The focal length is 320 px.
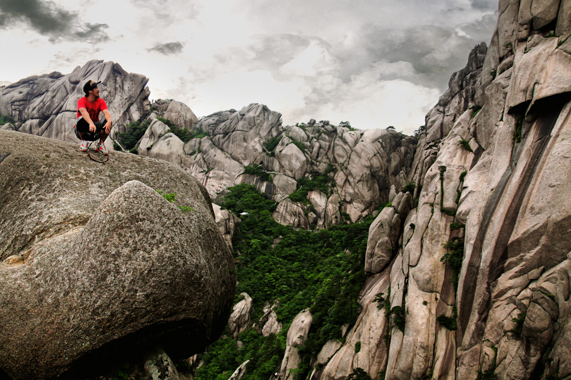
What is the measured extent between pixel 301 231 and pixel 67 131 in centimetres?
4846

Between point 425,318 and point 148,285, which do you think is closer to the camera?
point 148,285

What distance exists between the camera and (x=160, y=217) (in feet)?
16.0

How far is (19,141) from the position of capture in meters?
6.39

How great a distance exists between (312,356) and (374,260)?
985cm

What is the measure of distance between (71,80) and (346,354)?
245 feet

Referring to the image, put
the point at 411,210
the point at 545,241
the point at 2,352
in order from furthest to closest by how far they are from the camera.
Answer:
the point at 411,210 → the point at 545,241 → the point at 2,352

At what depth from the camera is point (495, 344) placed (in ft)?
54.9

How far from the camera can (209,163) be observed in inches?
2518

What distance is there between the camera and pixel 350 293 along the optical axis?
93.7 ft

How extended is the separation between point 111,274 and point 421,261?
2289 centimetres

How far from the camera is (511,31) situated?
2561 cm

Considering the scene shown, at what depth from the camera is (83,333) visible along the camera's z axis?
4188mm

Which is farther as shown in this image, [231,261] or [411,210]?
[411,210]

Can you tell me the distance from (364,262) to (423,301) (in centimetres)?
943

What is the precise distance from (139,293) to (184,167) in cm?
6273

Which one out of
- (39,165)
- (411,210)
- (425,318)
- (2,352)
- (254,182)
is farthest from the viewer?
(254,182)

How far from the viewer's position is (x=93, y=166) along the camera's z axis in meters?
6.75

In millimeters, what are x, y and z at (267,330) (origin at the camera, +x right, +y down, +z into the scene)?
(-2071, 15952, 36156)

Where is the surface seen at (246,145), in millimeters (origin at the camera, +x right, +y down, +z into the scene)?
(-7928, -9193, 65375)

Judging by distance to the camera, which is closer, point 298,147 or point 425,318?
point 425,318

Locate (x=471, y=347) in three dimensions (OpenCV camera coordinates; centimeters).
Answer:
(1040, 884, 1786)

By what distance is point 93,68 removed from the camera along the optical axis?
6844 cm
